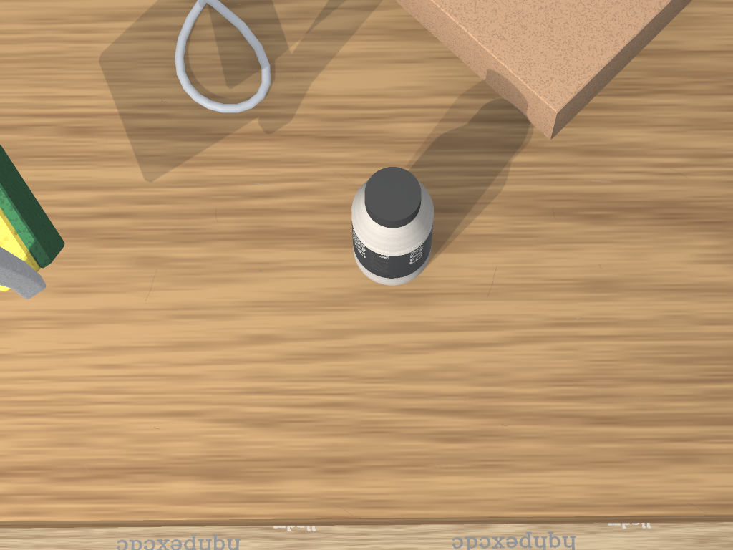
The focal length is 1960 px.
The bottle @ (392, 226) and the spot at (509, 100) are 0.151m apart.
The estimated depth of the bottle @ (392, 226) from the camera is 1.038m.
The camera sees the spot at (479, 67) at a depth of 1.145m.
